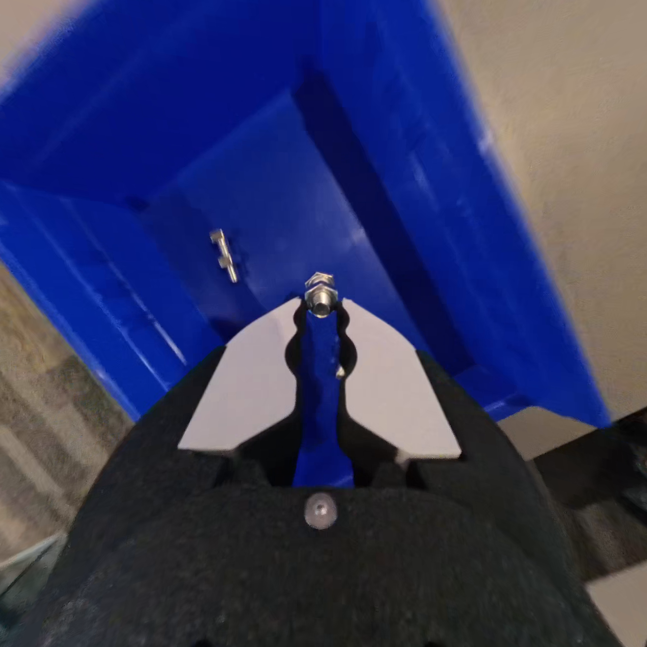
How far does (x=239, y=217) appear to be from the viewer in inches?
8.52

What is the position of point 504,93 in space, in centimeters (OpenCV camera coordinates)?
(13.1, -16.5, 19.6)

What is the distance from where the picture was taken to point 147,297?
0.19 meters

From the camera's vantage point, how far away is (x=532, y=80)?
0.634ft

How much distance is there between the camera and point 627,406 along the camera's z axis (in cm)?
24.6

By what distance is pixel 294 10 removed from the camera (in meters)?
0.15

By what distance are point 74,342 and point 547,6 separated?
35.9cm

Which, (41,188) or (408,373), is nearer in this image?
(408,373)

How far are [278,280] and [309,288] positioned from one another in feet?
0.31

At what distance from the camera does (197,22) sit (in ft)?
0.42

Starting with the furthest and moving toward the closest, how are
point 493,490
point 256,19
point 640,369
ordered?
point 640,369
point 256,19
point 493,490

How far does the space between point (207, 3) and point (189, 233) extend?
13.3 cm

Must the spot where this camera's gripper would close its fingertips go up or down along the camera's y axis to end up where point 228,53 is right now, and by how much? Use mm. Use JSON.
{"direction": "up", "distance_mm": 138}

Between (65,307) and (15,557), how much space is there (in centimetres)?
204.7

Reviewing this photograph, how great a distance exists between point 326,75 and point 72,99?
0.15 m

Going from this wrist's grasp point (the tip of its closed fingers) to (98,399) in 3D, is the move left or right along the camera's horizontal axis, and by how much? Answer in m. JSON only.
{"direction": "left", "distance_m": 0.905}

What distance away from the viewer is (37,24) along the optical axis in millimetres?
192

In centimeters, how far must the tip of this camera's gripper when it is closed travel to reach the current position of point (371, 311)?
9.7

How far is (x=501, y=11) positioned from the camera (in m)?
0.18

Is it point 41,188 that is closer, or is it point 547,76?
point 41,188

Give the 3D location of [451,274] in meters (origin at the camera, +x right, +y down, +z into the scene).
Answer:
(0.091, -0.035, 0.193)

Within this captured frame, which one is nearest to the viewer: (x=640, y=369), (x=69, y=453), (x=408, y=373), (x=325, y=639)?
(x=325, y=639)

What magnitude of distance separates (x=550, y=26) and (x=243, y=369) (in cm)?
30.0

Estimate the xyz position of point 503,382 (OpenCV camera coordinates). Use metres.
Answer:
(0.138, 0.045, 0.208)

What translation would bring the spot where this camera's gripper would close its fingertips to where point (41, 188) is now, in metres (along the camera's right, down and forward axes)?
(-0.160, -0.067, 0.012)

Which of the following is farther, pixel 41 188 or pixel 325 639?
pixel 41 188

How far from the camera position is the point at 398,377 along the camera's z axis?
8.3 cm
